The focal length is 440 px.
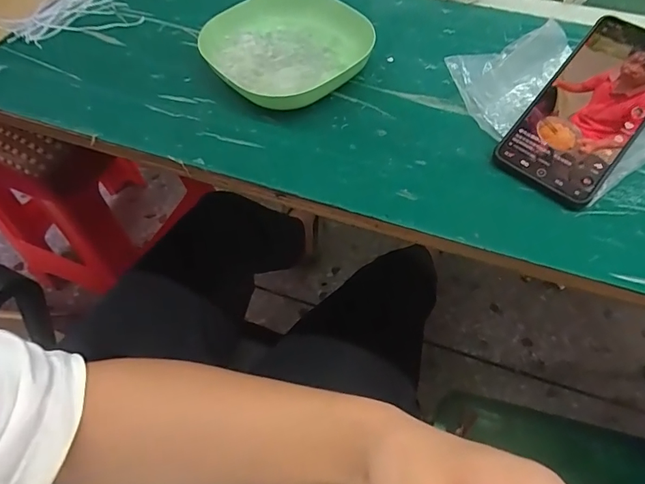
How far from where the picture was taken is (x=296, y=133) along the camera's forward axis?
368 millimetres

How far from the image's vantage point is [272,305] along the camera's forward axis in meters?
1.14

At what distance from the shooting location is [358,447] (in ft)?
0.75

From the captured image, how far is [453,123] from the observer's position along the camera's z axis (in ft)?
1.22

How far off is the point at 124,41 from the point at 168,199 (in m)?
0.93

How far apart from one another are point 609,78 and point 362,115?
0.20 metres

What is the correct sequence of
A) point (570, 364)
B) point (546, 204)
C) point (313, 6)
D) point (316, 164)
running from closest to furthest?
1. point (546, 204)
2. point (316, 164)
3. point (313, 6)
4. point (570, 364)

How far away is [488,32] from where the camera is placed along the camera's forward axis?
0.44 m

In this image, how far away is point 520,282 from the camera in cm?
112.7

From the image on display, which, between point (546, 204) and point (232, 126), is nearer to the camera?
point (546, 204)

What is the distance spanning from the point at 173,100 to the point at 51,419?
0.26m

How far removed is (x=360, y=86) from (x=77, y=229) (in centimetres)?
69.7

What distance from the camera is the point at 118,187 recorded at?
1412mm

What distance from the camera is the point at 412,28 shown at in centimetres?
44.4

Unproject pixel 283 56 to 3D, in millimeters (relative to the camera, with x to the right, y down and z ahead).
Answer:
(-36, -174, 408)

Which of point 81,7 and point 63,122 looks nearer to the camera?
point 63,122

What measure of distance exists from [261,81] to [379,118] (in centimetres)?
11.2

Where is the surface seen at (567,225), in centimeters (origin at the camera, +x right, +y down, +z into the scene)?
(17.5, -1.2, 30.8)

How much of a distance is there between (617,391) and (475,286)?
0.38 metres

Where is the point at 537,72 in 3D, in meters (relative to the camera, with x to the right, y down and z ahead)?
(0.193, -0.152, 0.382)

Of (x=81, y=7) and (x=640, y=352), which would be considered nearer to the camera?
(x=81, y=7)

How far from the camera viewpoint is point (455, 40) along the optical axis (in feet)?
1.43

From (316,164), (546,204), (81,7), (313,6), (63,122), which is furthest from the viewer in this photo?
(81,7)
